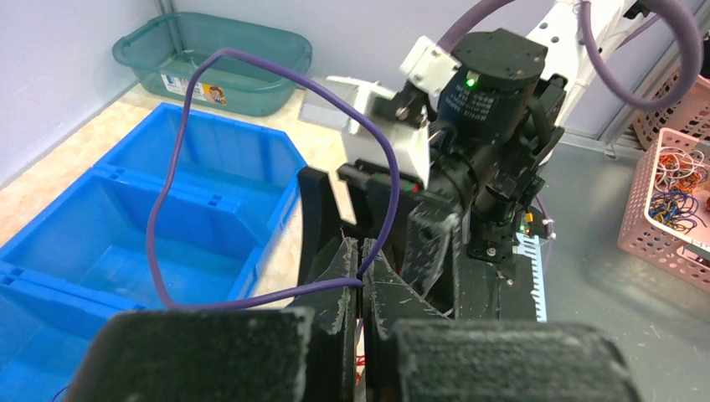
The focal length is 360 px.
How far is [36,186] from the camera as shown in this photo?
0.57 meters

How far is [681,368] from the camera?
47.4 cm

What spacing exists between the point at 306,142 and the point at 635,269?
600mm

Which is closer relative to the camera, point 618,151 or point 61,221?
point 61,221

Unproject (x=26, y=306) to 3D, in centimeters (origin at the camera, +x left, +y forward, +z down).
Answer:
(35.9, 38.4, 11.3)

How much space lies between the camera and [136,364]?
3.1cm

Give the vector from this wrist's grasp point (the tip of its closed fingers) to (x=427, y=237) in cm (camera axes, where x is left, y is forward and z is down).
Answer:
(-3.3, 3.2, -0.1)

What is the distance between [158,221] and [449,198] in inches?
17.43

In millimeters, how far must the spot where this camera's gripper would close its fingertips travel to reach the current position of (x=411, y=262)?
53

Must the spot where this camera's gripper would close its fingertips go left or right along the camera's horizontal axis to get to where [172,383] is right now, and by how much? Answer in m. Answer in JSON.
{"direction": "left", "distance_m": 0.016}

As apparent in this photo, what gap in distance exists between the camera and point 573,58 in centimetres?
29.3

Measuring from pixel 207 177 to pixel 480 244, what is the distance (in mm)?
460

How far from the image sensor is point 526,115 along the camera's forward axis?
0.28 metres

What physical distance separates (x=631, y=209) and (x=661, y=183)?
0.12 m

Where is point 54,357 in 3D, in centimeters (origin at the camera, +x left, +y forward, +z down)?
(35.0, 40.9, 17.9)

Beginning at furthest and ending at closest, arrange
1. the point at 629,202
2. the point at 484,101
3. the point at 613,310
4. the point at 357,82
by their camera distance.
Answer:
1. the point at 629,202
2. the point at 613,310
3. the point at 484,101
4. the point at 357,82

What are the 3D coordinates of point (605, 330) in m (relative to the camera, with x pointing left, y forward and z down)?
(-0.342, 0.500, 0.181)

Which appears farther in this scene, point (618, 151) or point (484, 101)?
point (618, 151)

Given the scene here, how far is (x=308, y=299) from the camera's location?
0.09 meters

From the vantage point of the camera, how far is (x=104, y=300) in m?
0.35

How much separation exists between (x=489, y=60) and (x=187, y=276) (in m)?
0.46

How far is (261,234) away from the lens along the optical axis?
1.539 ft

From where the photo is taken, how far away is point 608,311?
520 mm

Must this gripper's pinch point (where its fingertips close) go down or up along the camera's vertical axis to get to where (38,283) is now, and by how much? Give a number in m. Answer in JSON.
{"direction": "down", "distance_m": 0.062}

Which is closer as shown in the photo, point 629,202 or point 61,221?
point 61,221

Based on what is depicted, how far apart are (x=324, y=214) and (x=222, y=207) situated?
0.25 m

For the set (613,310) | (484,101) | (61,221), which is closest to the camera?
(484,101)
